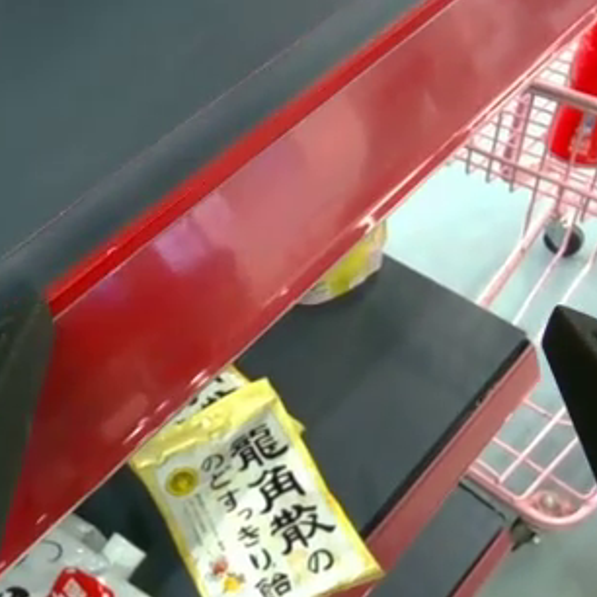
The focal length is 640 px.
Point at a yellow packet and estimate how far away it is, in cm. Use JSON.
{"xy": [270, 545], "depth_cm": 48.8}
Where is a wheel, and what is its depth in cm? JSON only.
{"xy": [553, 237], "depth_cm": 120.5}
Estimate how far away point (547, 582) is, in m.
0.952
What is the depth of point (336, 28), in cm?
15.5
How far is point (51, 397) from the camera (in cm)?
12.4
